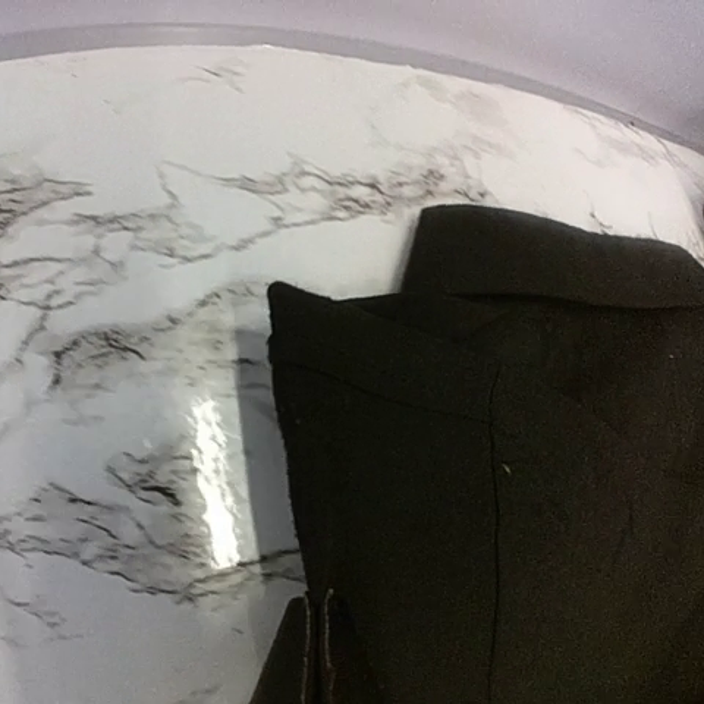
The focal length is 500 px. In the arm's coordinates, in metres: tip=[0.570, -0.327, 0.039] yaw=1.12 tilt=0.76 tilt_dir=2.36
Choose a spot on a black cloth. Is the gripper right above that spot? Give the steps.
Black cloth: pixel (528, 433)
Going straight down, the gripper lands at: (287, 596)
Error right in the image ~ 0.075 m
Error up in the image ~ 0.043 m
Image right, in the arm's axes = (cos(yaw), sin(yaw)) = (cos(1.12), sin(1.12)) = (0.436, 0.900)
Image up, in the arm's axes = (-sin(yaw), cos(yaw)) = (-0.900, 0.436)
Move = error right * image right + error up * image up = 0.075 * (0.436, 0.900) + 0.043 * (-0.900, 0.436) = (-0.006, 0.086) m
Goal = tip + move = (0.570, -0.327) + (-0.006, 0.086) = (0.564, -0.241) m
Distance to move = sqrt((-0.006)**2 + 0.086**2) = 0.086 m
Lined up (within 0.02 m)? 0.086 >= 0.02, so no
